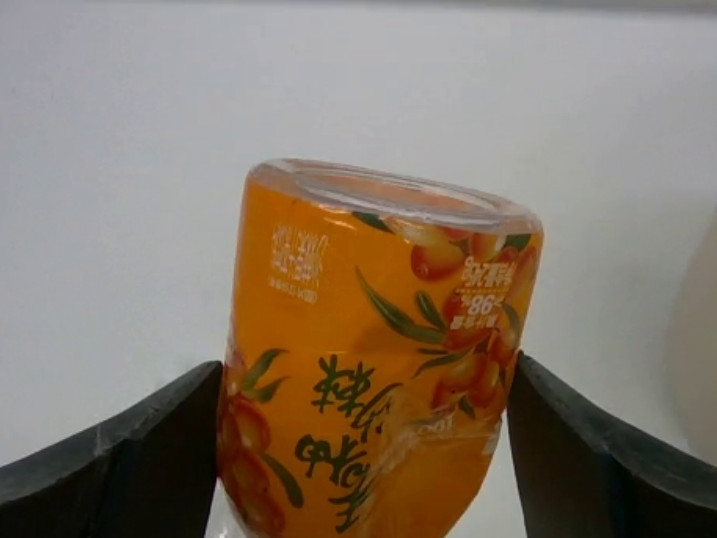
Comparing how far the orange-labelled bottle at (374, 399) and the surface at (361, 140) are from the camera, the nearer is the orange-labelled bottle at (374, 399).
From the viewpoint of this photo, the surface at (653, 515) is 0.063 m away.
The surface at (21, 254) appears at a camera distance of 0.572 m.
